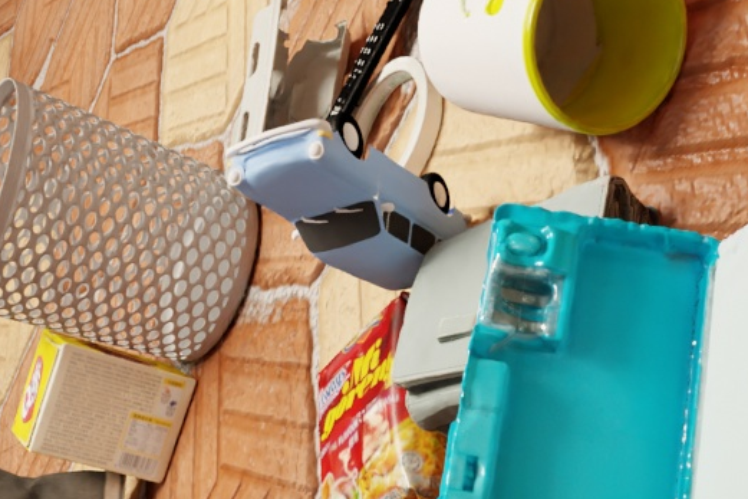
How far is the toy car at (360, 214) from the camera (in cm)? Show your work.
Endpoints: (232, 149), (434, 246)
Actual span ≈ 11.0 cm
Span in pixels = √((434 − 232)² + (246 − 149)²) = 224 px
Focal length ≈ 1320 px
Depth = focal length × actual span / span in pixels = 1320 × 11.0 / 224 = 64.8 cm
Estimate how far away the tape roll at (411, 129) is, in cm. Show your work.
Endpoints: (414, 56), (361, 135)
Actual span ≈ 5.7 cm
Span in pixels = √((414 − 361)² + (135 − 56)²) = 95 px
Depth = focal length × actual span / span in pixels = 1320 × 5.7 / 95 = 79.2 cm
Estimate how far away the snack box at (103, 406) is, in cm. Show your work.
Endpoints: (22, 385), (180, 434)
Actual span ≈ 12.0 cm
Span in pixels = √((180 − 22)² + (434 − 385)²) = 165 px
Depth = focal length × actual span / span in pixels = 1320 × 12.0 / 165 = 96.0 cm
